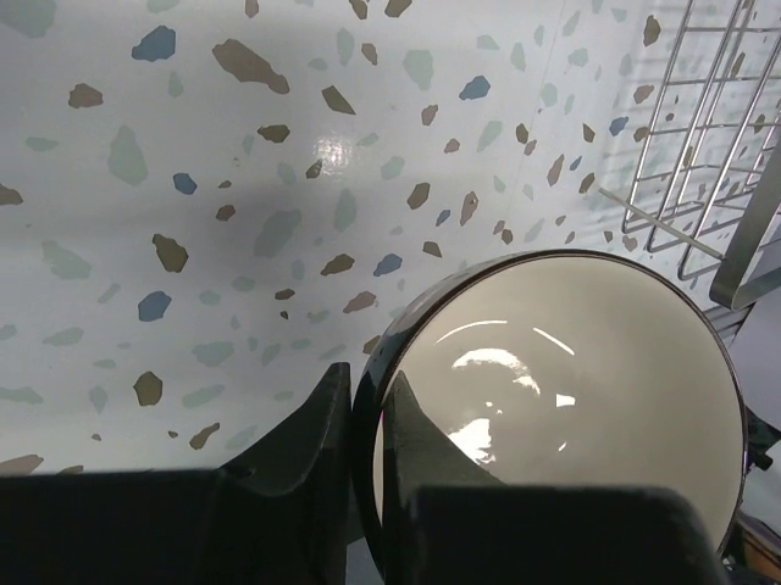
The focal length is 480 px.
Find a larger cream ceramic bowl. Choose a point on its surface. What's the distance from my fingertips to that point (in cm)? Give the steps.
Where the fingertips would meet: pixel (371, 375), depth ≈ 14.8 cm
Larger cream ceramic bowl: pixel (565, 366), depth ≈ 18.5 cm
Forward = object depth - fingertip depth = 18.5 - 14.8 = 3.7 cm
Right of the fingertips ≈ 7.3 cm
Down from the fingertips ≈ 0.3 cm
Total distance = √(forward² + right² + down²) = √(3.7² + 7.3² + 0.3²) = 8.2 cm
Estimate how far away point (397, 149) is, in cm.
23.3
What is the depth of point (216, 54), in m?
0.171
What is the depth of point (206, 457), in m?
0.264
